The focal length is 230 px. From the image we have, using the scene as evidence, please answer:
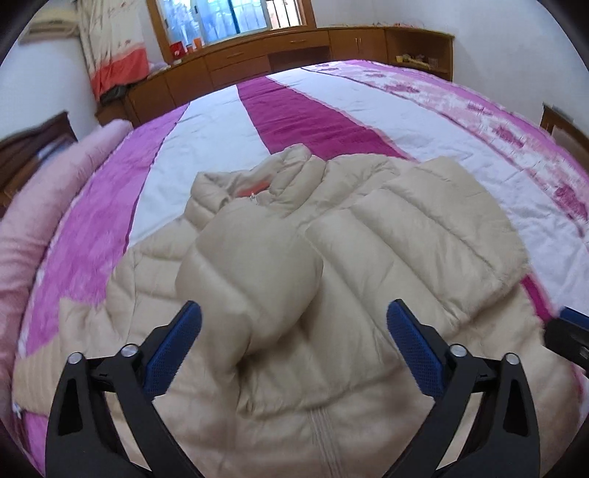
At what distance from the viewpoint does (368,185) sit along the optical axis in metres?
0.237

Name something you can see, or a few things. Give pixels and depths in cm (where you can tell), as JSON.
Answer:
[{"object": "beige puffer jacket", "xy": [331, 235], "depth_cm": 18.4}, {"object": "rolled pink blanket", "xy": [44, 206]}]

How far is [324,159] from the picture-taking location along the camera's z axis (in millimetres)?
331

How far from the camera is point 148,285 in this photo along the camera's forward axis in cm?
21.7

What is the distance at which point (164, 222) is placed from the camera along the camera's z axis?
31.5cm

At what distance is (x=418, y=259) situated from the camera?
0.509 feet

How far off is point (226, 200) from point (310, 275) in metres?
0.173

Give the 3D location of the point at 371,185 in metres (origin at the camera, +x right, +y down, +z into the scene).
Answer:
(0.087, -0.062, 0.236)

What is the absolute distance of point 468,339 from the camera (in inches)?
4.78

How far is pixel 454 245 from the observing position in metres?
0.155

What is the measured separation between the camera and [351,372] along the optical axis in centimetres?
12.7

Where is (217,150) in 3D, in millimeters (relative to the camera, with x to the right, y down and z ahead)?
(-157, -187, 428)

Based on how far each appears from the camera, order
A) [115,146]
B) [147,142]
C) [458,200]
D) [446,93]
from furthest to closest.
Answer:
[115,146] > [147,142] > [446,93] > [458,200]

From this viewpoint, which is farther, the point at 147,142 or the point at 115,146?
the point at 115,146

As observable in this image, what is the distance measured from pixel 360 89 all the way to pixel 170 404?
781 mm

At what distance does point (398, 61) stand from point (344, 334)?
221.0cm

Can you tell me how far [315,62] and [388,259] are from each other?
224.9 centimetres

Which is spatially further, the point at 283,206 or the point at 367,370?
the point at 283,206
